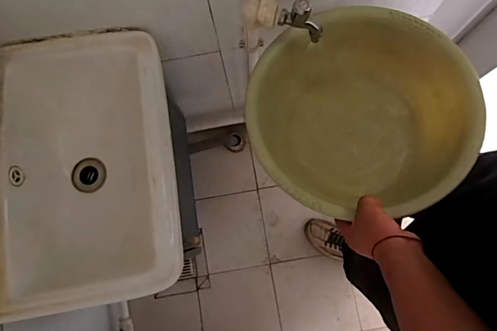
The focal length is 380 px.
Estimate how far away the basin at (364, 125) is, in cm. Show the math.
Opposite edges: (244, 113), (486, 113)
Actual span ~ 41.6 cm
Span in pixels = 486 - 244 = 242 px
Distance from the camera = focal length * actual span / span in pixels = 380 * 41.6 / 242 = 65.3 cm
